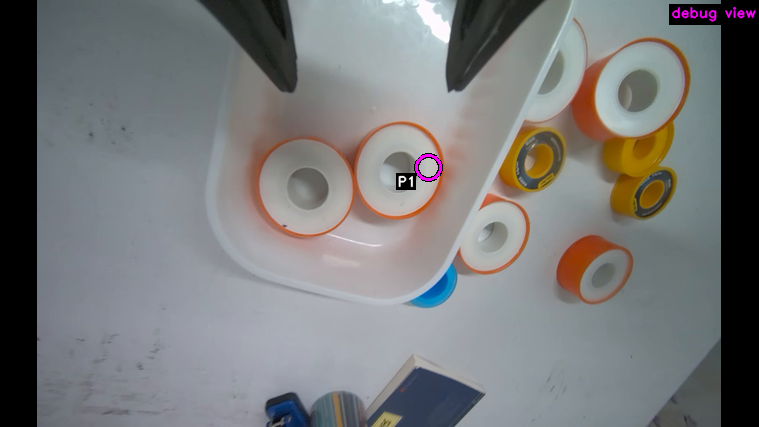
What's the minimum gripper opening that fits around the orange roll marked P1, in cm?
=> Approx. 7.0 cm.
